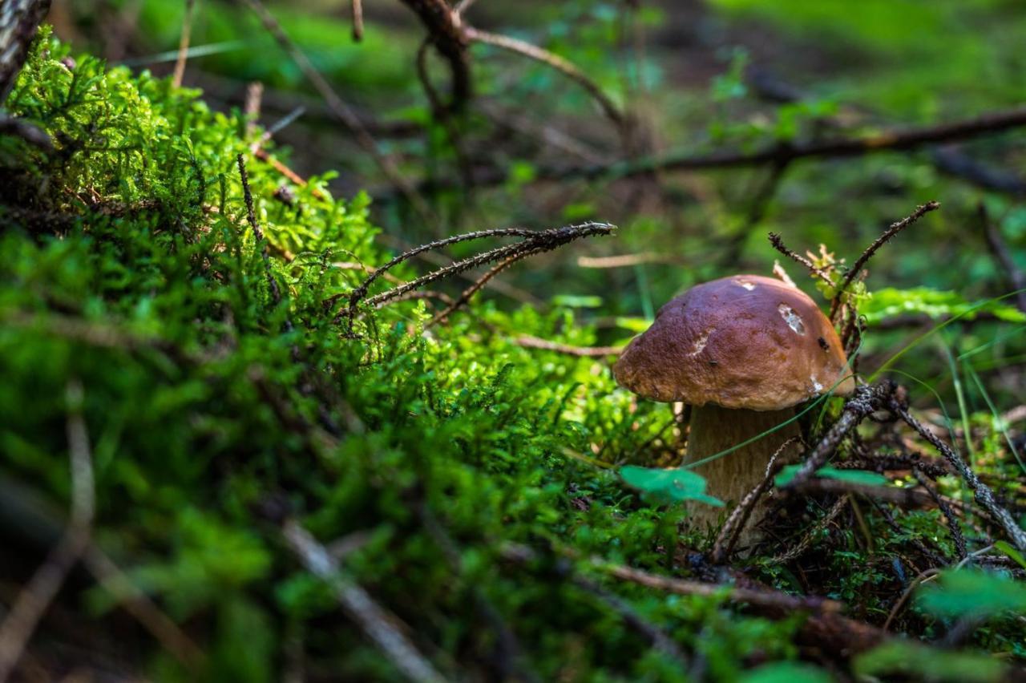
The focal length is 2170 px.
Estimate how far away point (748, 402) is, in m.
0.796
